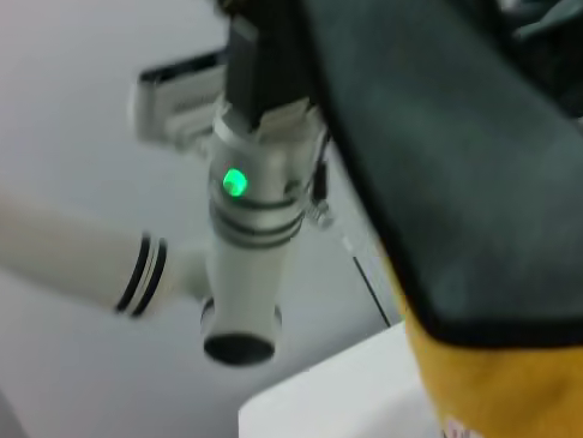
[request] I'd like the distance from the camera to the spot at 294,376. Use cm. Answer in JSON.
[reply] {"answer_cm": 80.6}
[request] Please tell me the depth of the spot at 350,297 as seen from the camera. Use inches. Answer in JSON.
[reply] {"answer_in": 31.8}
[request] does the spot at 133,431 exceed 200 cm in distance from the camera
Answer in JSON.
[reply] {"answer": false}
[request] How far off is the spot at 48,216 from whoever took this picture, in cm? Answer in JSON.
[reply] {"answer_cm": 46.8}
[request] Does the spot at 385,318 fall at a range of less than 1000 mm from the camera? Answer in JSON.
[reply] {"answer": true}
